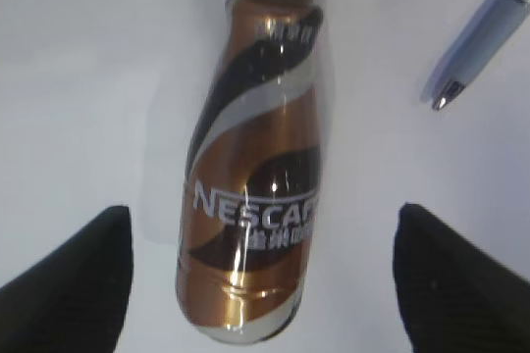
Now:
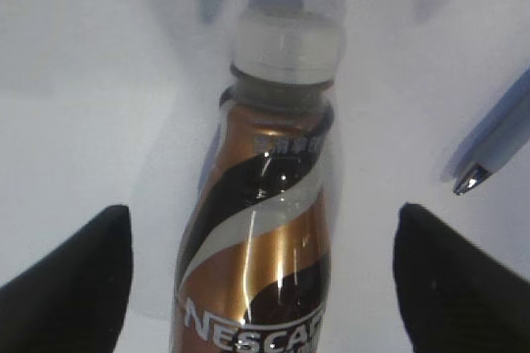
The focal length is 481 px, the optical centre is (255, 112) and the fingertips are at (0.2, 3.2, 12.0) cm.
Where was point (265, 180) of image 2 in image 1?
[264, 63]
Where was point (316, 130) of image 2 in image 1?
[307, 20]
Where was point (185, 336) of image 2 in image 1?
[194, 219]
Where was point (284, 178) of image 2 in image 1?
[280, 63]
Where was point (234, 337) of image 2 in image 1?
[236, 211]
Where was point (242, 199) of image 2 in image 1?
[245, 82]
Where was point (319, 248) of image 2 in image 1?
[310, 136]
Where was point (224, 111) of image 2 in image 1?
[229, 9]
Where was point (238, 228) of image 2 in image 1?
[242, 108]
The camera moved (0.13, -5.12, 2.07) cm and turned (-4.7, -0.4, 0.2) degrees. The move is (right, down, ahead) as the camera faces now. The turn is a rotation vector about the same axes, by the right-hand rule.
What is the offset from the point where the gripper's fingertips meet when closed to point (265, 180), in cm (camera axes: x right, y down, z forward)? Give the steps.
In image 1: (264, 63)
Lens distortion: small
With the camera's turn undone = (264, 63) rotated by (4.7, 0.4, -0.2) degrees = (267, 23)
Disparity in y = 23 - 180 = -157 px
Pixels from centre = 23 - 112 = -89 px
Depth = (focal length × move down - pixels from centre × move ahead) / disparity = (481 × (-5.12) - (-89) × 2.07) / (-157) = (-2462.72 - (-184.23)) / (-157) = -2278.49 / (-157) = 14.5 cm
Right of the camera = (x - centre x) × depth / focal length = (265 - 255) × 14.5 / 481 = 0.3 cm
Down from the camera = (y - centre y) × depth / focal length = (180 - 112) × 14.5 / 481 = 2.0 cm
From the fingertips = (right, down, depth) - fingertips = (0.3, 2.0, 14.5) - (0.2, 3.2, 12.0) = (0.1, -1.2, 2.5) cm
Between the fingers? no
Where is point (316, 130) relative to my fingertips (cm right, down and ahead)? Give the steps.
In image 1: (307, 20)
Lens distortion: small
With the camera's turn undone = (307, 20) rotated by (4.7, 0.4, -0.2) degrees = (311, -22)
Disparity in y = -22 - 130 = -152 px
Pixels from centre = -22 - 112 = -134 px
Depth = (focal length × move down - pixels from centre × move ahead) / disparity = (481 × (-5.12) - (-134) × 2.07) / (-152) = (-2462.72 - (-277.38)) / (-152) = -2185.34 / (-152) = 14.4 cm
Right of the camera = (x - centre x) × depth / focal length = (316 - 255) × 14.4 / 481 = 1.8 cm
Down from the camera = (y - centre y) × depth / focal length = (130 - 112) × 14.4 / 481 = 0.5 cm
From the fingertips = (right, down, depth) - fingertips = (1.8, 0.5, 14.4) - (0.2, 3.2, 12.0) = (1.6, -2.7, 2.4) cm
Between the fingers? no
